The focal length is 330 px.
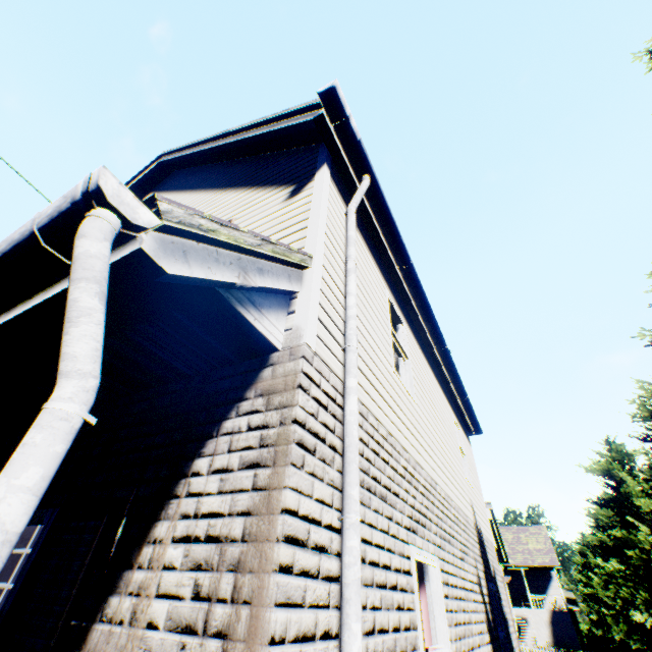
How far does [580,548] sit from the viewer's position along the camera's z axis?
137 ft

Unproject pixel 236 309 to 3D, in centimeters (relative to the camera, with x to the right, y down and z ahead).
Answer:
(-56, -11, 205)

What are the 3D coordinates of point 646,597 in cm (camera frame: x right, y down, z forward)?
(1889, 1601, 1922)

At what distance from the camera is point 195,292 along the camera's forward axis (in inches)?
77.0

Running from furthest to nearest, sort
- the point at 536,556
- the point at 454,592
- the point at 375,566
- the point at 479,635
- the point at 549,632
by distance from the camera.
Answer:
the point at 536,556
the point at 549,632
the point at 479,635
the point at 454,592
the point at 375,566

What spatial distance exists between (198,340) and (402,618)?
2616 mm

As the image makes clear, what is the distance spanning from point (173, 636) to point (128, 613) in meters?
0.37

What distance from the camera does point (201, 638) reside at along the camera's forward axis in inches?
57.4

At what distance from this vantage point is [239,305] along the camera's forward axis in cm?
208

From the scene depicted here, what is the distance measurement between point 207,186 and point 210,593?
21.1 feet

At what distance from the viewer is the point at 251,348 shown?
7.79ft

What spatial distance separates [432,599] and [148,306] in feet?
13.4

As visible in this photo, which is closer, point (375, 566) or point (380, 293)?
point (375, 566)

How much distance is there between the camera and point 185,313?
6.90 feet

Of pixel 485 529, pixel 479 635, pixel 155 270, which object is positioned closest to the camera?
pixel 155 270

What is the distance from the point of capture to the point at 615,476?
1891 centimetres

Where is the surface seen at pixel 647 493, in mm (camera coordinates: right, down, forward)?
(14828, 7731, 15039)

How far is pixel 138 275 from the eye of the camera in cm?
152

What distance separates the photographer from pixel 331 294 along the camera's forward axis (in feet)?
9.95

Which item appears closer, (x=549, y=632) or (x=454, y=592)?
(x=454, y=592)

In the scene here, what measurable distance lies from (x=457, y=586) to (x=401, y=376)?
284 centimetres

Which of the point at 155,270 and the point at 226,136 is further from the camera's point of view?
the point at 226,136

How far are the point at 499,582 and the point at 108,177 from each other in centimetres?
1087
